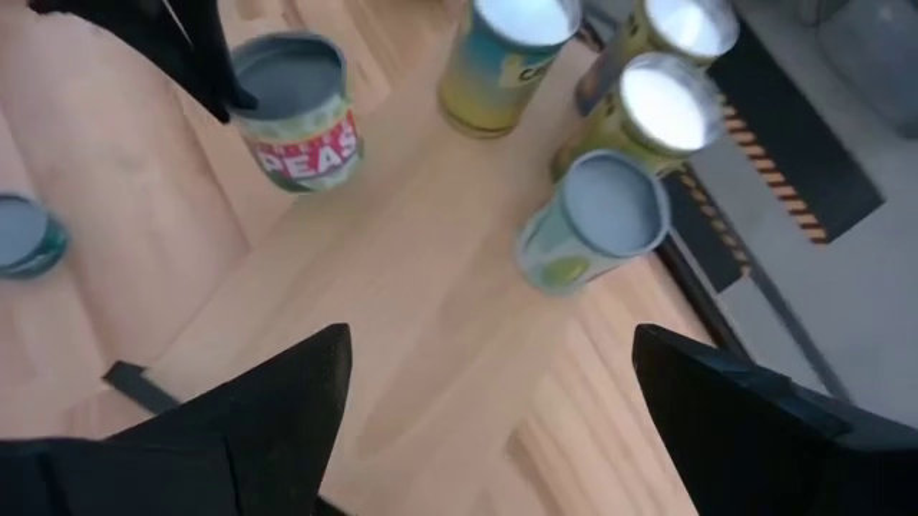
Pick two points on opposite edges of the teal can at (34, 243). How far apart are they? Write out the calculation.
Actual size ≈ 5.9 cm
Endpoints: (34, 202), (34, 275)
Size in the image = 275 - 202 = 73 px
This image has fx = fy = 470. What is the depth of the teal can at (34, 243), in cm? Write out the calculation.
Distance = focal length * actual size / size in the image = 470 * 5.9 / 73 = 38.0 cm
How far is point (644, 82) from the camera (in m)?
0.274
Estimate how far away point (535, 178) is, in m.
0.352
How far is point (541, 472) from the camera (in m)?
0.429
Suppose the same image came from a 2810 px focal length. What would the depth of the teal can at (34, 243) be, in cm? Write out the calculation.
Distance = focal length * actual size / size in the image = 2810 * 5.9 / 73 = 227.1 cm
